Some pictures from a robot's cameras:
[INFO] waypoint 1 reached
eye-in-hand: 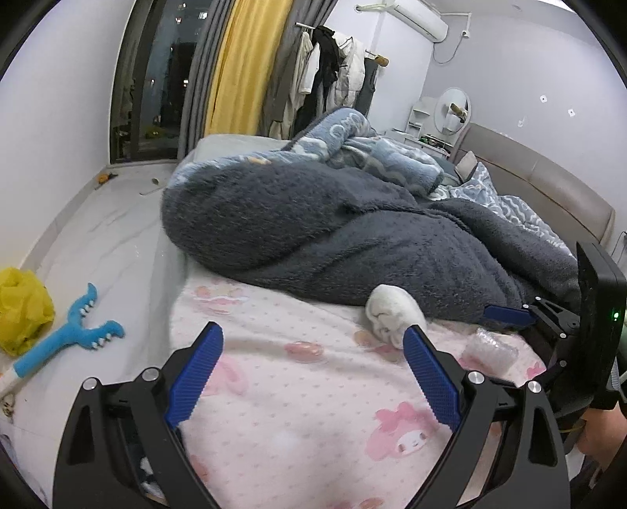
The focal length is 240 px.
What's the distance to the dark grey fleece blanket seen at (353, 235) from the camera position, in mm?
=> 252 mm
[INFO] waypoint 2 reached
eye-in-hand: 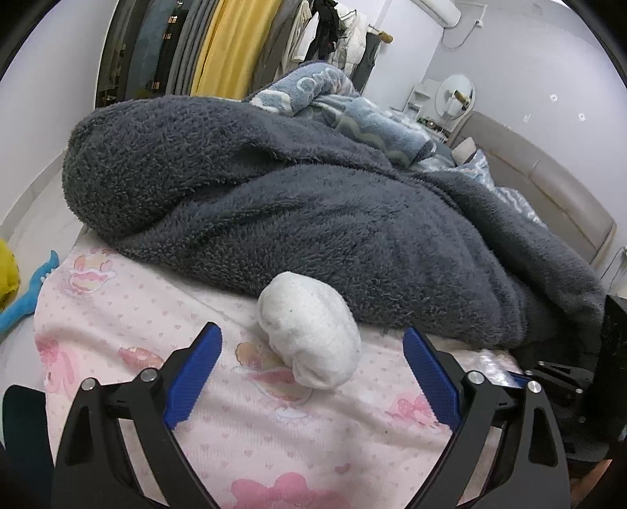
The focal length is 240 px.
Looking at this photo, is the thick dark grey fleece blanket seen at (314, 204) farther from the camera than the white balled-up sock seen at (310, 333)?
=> yes
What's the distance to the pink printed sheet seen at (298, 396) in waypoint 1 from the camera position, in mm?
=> 157 mm
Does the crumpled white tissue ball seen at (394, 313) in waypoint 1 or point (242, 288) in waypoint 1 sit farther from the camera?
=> point (242, 288) in waypoint 1
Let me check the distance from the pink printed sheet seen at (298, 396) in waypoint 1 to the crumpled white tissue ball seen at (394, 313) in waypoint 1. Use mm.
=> 103 mm
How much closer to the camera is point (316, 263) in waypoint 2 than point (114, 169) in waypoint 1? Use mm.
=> 1268 mm
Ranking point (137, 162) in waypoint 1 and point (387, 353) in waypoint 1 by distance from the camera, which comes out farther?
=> point (137, 162) in waypoint 1
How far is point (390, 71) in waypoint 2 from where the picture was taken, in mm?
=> 1676 mm
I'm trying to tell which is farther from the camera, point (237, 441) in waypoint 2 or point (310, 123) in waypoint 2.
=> point (310, 123) in waypoint 2
